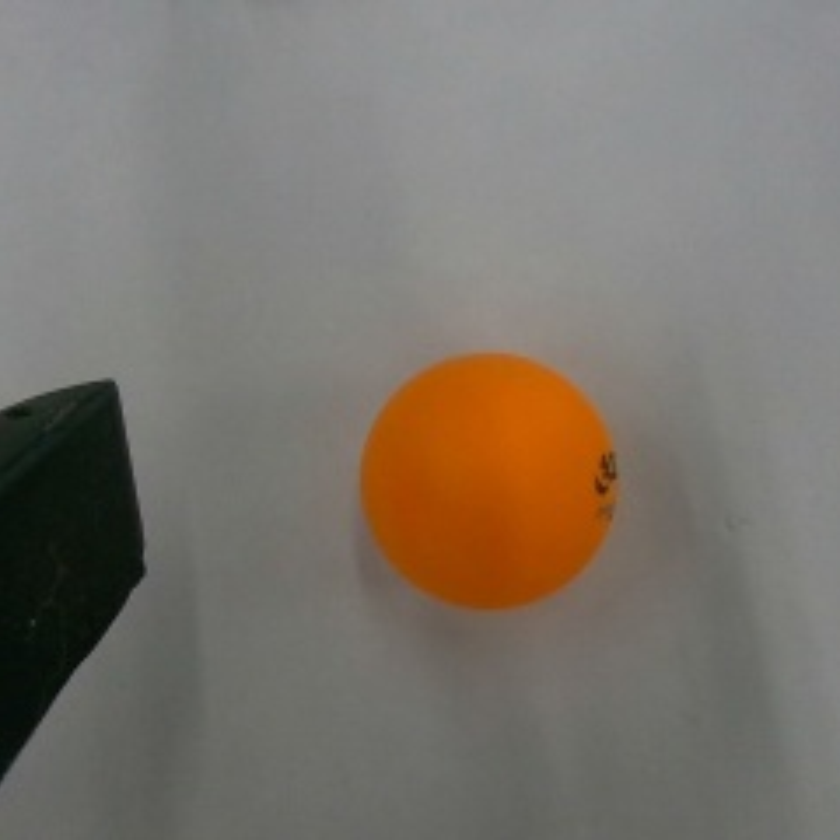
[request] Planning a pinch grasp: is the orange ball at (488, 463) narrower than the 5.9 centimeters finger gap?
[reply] yes
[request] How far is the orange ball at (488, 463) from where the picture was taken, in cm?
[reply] 10.3
